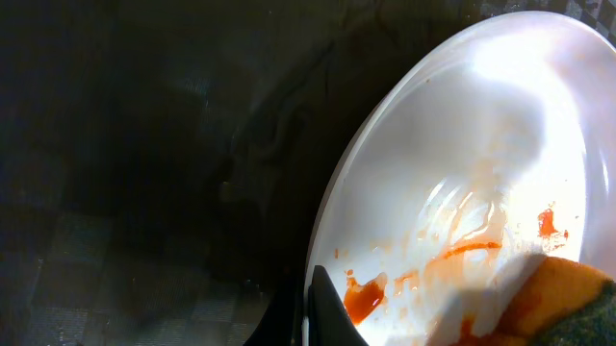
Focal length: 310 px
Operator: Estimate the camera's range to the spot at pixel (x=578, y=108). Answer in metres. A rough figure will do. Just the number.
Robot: 0.14
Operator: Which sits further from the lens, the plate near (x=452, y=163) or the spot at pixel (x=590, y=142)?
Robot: spot at pixel (x=590, y=142)
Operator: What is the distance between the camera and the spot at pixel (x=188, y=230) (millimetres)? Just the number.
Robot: 89
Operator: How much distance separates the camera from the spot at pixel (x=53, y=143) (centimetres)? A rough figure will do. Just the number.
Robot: 7
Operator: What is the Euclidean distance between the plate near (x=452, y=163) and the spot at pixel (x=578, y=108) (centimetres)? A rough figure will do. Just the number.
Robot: 8
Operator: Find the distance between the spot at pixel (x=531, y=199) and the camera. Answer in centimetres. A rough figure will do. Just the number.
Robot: 14
